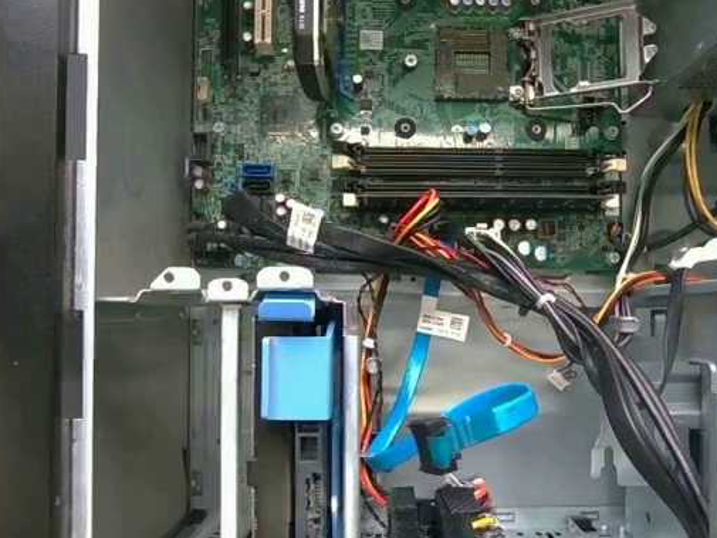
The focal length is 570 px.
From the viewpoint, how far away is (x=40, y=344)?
0.536 feet

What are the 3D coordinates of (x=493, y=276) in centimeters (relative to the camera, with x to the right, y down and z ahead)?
(6.3, 0.3, 26.2)

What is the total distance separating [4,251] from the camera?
0.543ft

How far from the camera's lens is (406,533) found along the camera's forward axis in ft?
0.418

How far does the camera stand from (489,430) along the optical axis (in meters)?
0.200

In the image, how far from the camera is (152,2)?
270 millimetres

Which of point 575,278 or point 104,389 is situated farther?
point 575,278

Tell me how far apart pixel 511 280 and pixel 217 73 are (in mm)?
203

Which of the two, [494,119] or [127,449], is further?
[494,119]

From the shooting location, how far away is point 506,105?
32.2 cm

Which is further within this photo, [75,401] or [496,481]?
[496,481]

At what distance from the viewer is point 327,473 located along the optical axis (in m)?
0.181

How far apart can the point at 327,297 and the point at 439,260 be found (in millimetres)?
82

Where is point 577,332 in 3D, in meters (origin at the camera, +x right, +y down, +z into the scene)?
(0.097, 0.028, 0.245)

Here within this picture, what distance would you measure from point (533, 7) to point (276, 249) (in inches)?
8.18

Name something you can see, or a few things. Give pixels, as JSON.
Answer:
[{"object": "blue cable", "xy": [487, 412]}]

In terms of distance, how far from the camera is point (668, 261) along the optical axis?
31.9cm

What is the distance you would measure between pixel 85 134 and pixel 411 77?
200mm
